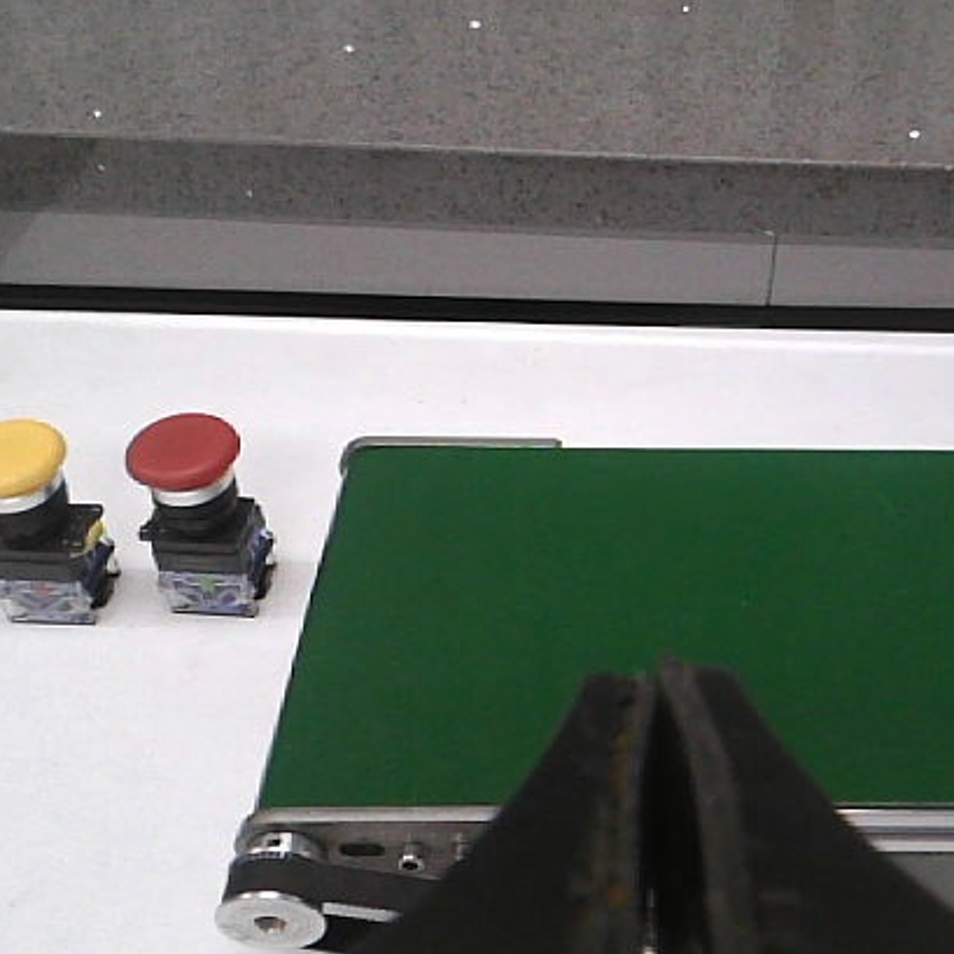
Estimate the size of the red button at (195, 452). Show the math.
Actual span ≈ 3.8 cm
Opposite edges: (127, 452), (239, 452)
Apparent span = 239 − 127 = 112 px
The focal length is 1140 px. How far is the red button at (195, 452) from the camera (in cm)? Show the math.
Depth = focal length × actual span ÷ apparent span = 1140 × 3.8 ÷ 112 = 38.7 cm
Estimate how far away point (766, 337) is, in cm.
59.8
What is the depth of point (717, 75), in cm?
61.0
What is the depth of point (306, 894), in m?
0.290
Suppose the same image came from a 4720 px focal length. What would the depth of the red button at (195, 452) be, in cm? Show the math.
Depth = focal length × actual span ÷ apparent span = 4720 × 3.8 ÷ 112 = 160.1 cm
